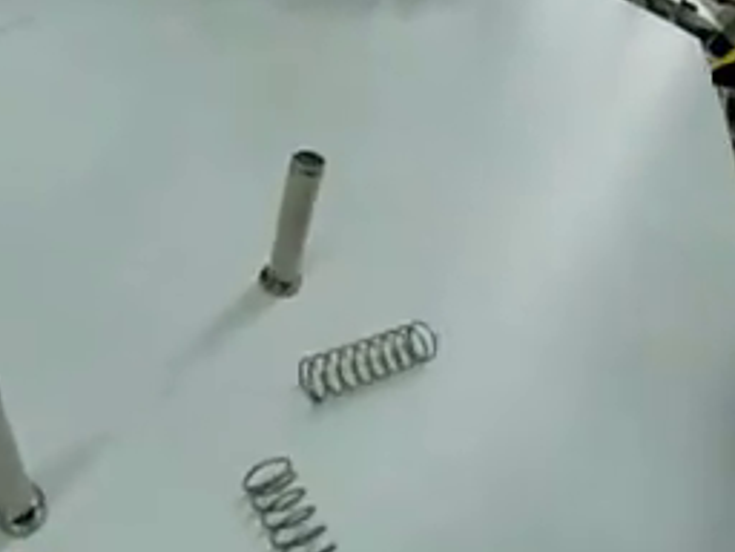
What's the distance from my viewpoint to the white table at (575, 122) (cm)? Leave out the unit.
48.9

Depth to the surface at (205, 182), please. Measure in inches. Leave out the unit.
11.0

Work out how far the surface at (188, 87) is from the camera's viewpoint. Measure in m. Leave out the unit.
0.354

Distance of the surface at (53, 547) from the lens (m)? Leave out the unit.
0.137

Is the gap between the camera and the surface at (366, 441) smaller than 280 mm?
yes

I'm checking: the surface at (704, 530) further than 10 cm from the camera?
yes

